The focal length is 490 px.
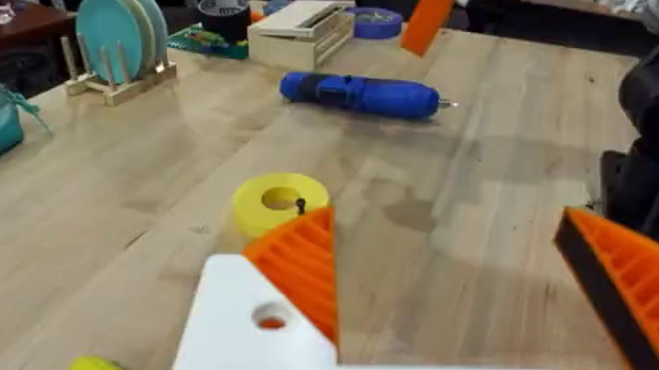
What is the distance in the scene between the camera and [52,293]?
37.6cm

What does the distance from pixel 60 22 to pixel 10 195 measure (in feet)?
3.234

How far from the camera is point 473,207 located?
47.7 cm

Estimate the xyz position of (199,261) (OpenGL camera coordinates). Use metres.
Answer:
(-0.108, -0.064, -0.407)

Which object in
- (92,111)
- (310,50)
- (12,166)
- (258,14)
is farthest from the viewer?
(258,14)

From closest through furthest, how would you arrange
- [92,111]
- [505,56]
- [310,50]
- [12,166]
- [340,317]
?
[340,317]
[12,166]
[92,111]
[310,50]
[505,56]

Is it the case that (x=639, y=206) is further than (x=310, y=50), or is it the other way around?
(x=310, y=50)

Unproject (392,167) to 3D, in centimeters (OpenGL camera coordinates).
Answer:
(6.9, 1.9, -53.5)

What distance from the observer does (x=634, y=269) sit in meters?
0.186

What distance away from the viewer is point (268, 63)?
77.9 centimetres

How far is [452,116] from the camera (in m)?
0.640

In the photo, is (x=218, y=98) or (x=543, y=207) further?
(x=218, y=98)

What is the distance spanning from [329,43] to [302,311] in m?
0.717

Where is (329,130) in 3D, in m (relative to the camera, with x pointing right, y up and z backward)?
(0.000, 0.067, -0.602)

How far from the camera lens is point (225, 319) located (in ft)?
0.417

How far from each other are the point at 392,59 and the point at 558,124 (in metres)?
0.293

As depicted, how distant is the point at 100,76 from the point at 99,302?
0.423m

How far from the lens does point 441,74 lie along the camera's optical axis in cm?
75.7

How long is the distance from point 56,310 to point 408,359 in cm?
26.1

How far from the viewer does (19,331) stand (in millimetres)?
345

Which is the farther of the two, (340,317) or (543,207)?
(543,207)

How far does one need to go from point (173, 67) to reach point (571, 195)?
0.558 metres

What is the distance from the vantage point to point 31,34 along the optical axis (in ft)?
4.027
